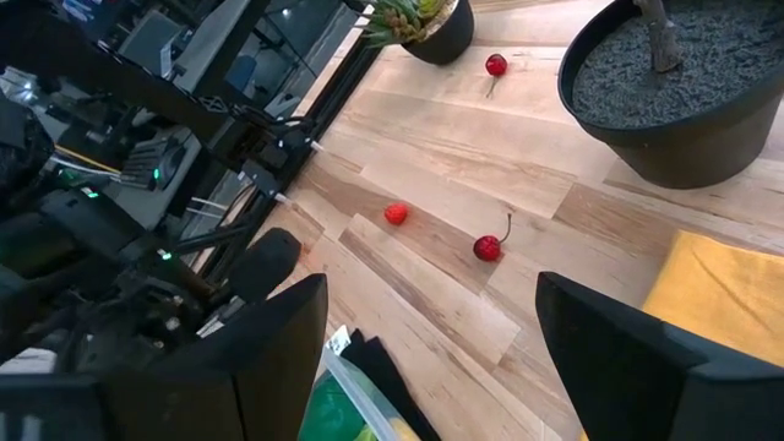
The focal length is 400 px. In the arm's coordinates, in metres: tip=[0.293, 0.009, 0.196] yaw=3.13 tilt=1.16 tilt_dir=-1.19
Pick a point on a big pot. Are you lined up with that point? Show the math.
Big pot: at (687, 153)
Spot straight below the gripper: (648, 413)
Error right in the picture ≈ 0.077 m
Error up in the picture ≈ 0.116 m
Picture right, in the arm's axes = (cos(yaw), sin(yaw)) = (cos(3.13), sin(3.13)) = (-1.000, 0.012)
Picture up, in the arm's axes = (-sin(yaw), cos(yaw)) = (-0.012, -1.000)
Move = error right × picture right + error up × picture up = 0.077 × (-1.000, 0.012) + 0.116 × (-0.012, -1.000) = (-0.078, -0.115) m
New position = tip + move = (0.293, 0.009) + (-0.078, -0.115) = (0.215, -0.106) m
Length of the move = √((-0.078)² + (-0.115)²) = 0.139 m
Lined up (within 0.02 m)? 0.139 ≥ 0.02, so no
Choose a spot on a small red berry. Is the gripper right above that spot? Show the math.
Small red berry: at (396, 212)
Spot straight below the gripper: (648, 413)
Error right in the picture ≈ -0.175 m
Error up in the picture ≈ 0.223 m
Picture right, in the arm's axes = (cos(yaw), sin(yaw)) = (cos(3.13), sin(3.13)) = (-1.000, 0.012)
Picture up, in the arm's axes = (-sin(yaw), cos(yaw)) = (-0.012, -1.000)
Move = error right × picture right + error up × picture up = -0.175 × (-1.000, 0.012) + 0.223 × (-0.012, -1.000) = (0.172, -0.225) m
New position = tip + move = (0.293, 0.009) + (0.172, -0.225) = (0.465, -0.216) m
Length of the move = √(0.172² + (-0.225)²) = 0.283 m
Lined up (within 0.02 m)? 0.283 ≥ 0.02, so no
